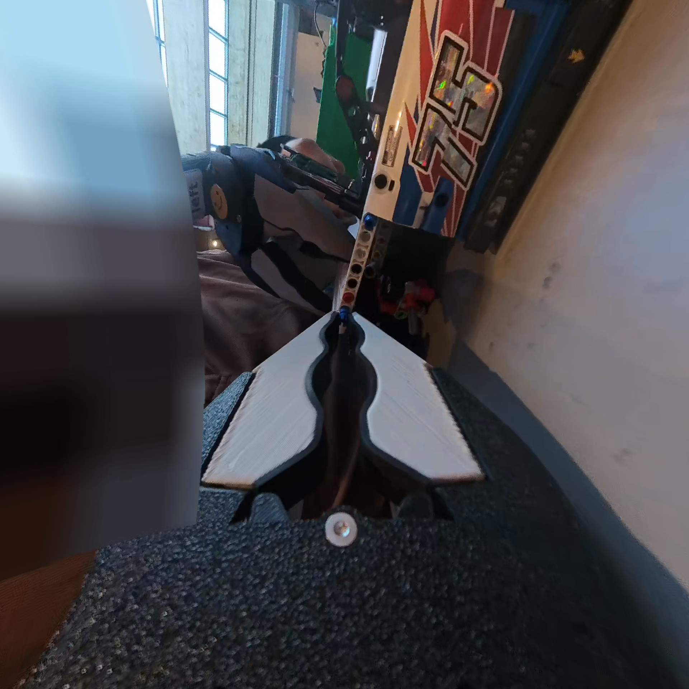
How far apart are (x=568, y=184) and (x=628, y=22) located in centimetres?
3.6

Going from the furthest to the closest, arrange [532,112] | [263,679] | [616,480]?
[532,112], [616,480], [263,679]

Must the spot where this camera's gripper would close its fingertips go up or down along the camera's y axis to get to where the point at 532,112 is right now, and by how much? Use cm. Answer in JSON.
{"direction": "up", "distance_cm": 5.6}

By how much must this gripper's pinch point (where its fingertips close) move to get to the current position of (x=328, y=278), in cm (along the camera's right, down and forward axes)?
(-1.2, -4.0, 8.6)

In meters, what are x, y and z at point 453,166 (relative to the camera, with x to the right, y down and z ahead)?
(0.038, -0.063, 0.102)

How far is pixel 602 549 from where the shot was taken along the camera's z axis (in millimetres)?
60

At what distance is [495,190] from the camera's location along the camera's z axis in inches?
3.95

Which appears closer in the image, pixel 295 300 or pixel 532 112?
pixel 532 112

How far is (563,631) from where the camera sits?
0.041 m

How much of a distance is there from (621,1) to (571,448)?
0.364ft

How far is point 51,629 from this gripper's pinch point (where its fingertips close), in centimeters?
27.1

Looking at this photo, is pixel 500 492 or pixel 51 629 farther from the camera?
pixel 51 629

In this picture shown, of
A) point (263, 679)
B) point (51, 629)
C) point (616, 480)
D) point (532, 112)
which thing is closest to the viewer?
point (263, 679)

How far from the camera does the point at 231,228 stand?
0.234 metres

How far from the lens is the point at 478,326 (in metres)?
0.116

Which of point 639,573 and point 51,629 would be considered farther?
point 51,629

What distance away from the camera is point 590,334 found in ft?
0.228

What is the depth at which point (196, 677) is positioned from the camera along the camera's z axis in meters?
0.037

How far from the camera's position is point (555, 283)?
0.082 m

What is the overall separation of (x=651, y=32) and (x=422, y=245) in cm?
9.6

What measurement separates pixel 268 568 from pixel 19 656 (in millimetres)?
276

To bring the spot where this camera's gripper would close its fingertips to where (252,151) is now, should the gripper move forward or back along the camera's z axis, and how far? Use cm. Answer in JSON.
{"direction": "forward", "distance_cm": 4.0}

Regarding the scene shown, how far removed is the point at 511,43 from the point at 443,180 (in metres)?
0.036

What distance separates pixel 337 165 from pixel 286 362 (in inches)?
7.33

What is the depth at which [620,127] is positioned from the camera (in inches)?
2.73

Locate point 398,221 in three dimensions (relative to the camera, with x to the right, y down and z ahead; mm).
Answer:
(22, -50, 118)

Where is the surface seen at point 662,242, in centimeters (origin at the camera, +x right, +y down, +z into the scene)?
(6.3, -2.0, 5.8)
